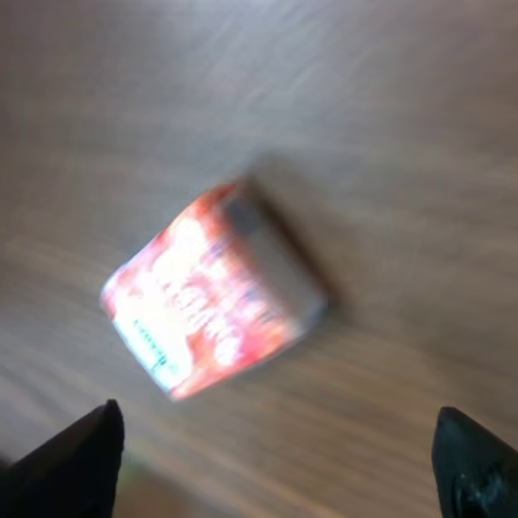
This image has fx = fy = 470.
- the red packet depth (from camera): 16 cm
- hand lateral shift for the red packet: left by 2 cm
